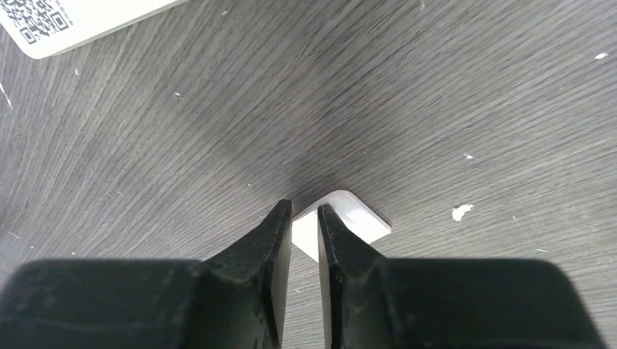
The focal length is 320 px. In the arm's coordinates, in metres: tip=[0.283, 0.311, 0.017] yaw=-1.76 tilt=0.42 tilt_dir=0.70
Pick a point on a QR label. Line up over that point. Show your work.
QR label: pixel (39, 17)
Spot straight below the gripper: (307, 203)
Gap right in the picture ≈ -0.090 m
Gap up in the picture ≈ 0.082 m
Picture right, in the arm's axes = (cos(yaw), sin(yaw)) = (cos(-1.76), sin(-1.76)) = (-0.188, -0.982)
Picture up, in the arm's axes = (-sin(yaw), cos(yaw)) = (0.982, -0.188)
Move = gap right × picture right + gap up × picture up = -0.090 × (-0.188, -0.982) + 0.082 × (0.982, -0.188) = (0.097, 0.073) m
New position = tip + move = (0.283, 0.311) + (0.097, 0.073) = (0.380, 0.384) m
Length of the move = √(0.097² + 0.073²) = 0.121 m
Lined up already (within 0.02 m)? 0.121 ≥ 0.02, so no
